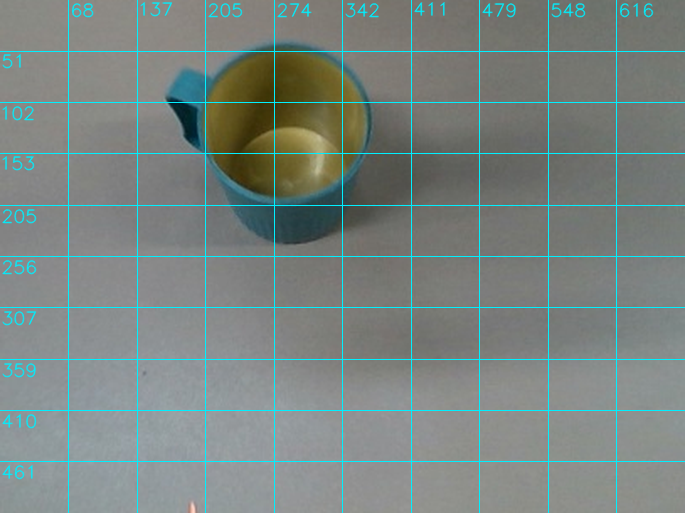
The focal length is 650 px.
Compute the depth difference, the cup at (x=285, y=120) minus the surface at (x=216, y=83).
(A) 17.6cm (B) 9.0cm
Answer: B
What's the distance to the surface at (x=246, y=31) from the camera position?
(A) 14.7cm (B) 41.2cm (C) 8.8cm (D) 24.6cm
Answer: B
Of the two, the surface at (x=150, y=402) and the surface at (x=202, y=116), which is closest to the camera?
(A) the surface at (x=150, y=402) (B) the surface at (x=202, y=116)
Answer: B
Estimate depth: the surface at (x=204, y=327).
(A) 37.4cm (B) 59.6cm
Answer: A
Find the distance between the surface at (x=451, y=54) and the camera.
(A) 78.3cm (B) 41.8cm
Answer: B
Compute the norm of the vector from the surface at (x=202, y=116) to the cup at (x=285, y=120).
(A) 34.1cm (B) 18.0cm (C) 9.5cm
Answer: C
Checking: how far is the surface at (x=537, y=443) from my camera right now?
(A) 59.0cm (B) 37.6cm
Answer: B
